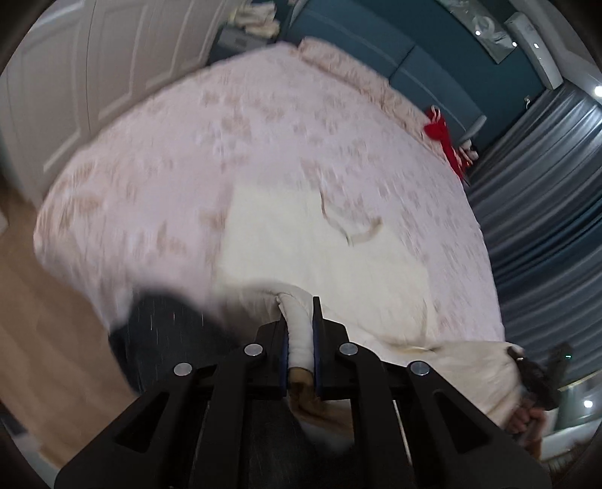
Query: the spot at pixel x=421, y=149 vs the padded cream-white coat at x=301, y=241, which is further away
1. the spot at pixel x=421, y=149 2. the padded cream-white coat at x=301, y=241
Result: 1. the spot at pixel x=421, y=149
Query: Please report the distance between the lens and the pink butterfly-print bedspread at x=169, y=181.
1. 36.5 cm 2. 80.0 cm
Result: 1. 36.5 cm
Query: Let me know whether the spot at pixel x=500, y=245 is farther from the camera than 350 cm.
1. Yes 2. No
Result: 2. No
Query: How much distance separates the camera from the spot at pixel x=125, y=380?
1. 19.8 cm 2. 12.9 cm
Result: 1. 19.8 cm
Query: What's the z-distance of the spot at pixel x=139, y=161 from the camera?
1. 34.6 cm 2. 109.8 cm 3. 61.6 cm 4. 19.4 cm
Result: 1. 34.6 cm
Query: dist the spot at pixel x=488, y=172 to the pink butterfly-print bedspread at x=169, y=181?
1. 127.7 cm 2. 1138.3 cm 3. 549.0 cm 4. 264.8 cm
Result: 4. 264.8 cm
